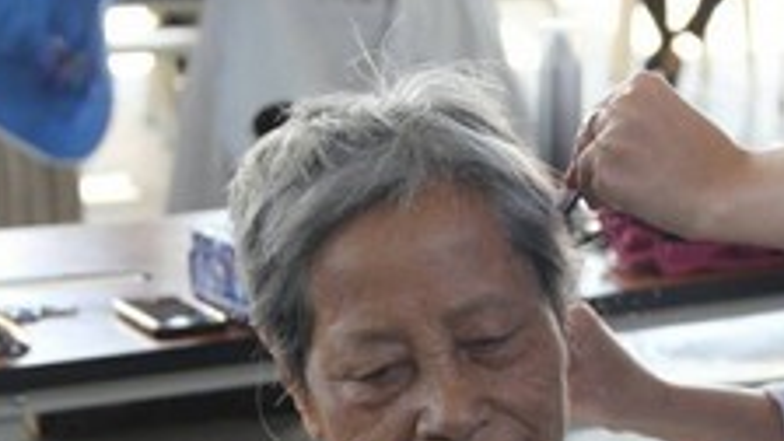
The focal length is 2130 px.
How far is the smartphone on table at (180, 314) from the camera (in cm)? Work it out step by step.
Opposite edges: (116, 316), (230, 316)
Actual size ~ 13.5 cm
Apparent size = 230 - 116 = 114 px
Depth = focal length * actual size / apparent size = 2130 * 13.5 / 114 = 252.2 cm
